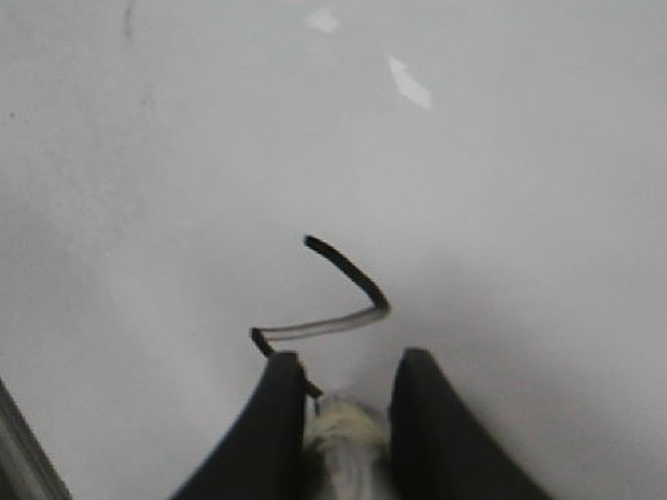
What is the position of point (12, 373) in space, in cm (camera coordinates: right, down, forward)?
(-10.6, 4.0, 24.5)

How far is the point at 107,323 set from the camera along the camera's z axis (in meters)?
0.221

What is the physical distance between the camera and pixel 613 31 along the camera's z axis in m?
0.134

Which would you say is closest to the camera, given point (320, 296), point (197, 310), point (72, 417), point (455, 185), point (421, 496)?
point (421, 496)

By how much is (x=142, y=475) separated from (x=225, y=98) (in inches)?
4.43

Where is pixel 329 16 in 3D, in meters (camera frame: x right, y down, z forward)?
(-0.001, -0.056, 0.170)

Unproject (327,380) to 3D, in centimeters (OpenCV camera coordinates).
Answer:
(-0.1, 3.2, 17.9)

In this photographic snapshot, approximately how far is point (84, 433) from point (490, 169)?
0.153 meters

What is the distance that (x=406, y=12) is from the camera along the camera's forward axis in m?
0.158

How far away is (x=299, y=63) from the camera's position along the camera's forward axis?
6.93 inches

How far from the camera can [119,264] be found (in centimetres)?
21.7

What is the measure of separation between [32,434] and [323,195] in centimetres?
13.8

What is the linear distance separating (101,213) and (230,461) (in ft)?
0.496

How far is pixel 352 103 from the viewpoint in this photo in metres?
0.168

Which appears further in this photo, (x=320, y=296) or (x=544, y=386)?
(x=320, y=296)

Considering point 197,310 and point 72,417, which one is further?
point 72,417

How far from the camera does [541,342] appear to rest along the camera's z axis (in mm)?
148

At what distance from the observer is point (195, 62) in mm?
195

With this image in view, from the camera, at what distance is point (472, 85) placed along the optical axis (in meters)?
0.151

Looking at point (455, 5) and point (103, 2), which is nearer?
point (455, 5)

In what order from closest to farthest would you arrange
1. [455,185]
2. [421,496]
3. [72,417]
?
[421,496] → [455,185] → [72,417]

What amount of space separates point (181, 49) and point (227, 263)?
60 mm

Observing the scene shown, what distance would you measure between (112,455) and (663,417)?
15.8 cm
